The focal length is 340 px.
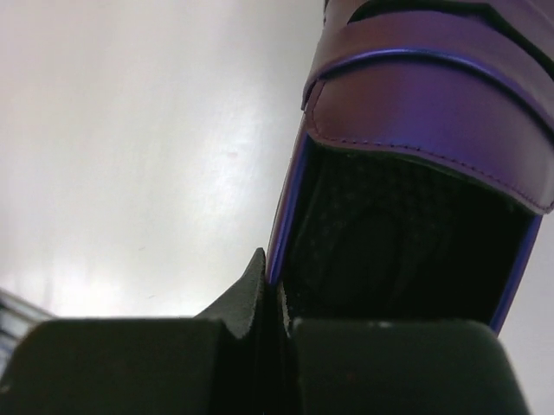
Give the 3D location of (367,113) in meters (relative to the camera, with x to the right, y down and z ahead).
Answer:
(0.025, -0.026, 0.091)

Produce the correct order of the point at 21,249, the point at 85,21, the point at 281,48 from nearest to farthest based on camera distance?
the point at 281,48 < the point at 85,21 < the point at 21,249

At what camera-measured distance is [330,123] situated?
0.095 meters

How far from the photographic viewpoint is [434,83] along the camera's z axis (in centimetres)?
8.9

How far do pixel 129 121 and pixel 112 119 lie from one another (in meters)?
0.014

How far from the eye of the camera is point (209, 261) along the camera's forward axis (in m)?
0.258

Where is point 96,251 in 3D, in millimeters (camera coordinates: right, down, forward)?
(-149, 36, 280)

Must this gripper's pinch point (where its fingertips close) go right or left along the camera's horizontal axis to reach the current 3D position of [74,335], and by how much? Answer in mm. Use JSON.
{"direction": "left", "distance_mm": 18}

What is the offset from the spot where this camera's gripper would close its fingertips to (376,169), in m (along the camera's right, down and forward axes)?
(0.049, -0.039, 0.010)

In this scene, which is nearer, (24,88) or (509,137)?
(509,137)

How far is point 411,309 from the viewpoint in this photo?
154 mm

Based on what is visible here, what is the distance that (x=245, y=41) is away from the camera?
0.211m

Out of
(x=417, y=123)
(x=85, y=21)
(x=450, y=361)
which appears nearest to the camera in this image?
(x=450, y=361)

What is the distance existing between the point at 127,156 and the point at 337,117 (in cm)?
20.1

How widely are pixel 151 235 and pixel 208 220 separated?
0.169ft

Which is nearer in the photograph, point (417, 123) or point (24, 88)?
point (417, 123)

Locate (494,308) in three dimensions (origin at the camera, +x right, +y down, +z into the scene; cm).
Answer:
(7.9, 3.6, 12.1)

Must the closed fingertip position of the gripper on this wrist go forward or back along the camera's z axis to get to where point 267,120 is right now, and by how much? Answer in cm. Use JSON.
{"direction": "forward", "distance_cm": 7.2}

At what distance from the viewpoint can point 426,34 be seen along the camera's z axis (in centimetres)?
9.2

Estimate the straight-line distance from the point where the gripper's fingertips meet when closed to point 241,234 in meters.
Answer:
0.100

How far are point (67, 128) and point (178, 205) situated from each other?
105 millimetres

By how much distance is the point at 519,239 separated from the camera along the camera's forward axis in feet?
0.388

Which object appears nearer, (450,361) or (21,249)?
(450,361)

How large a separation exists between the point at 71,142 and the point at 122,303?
0.457 feet

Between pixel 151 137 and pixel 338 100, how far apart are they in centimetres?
18.2

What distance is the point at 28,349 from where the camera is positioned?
0.032 m

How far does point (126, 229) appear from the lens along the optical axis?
26.8 centimetres
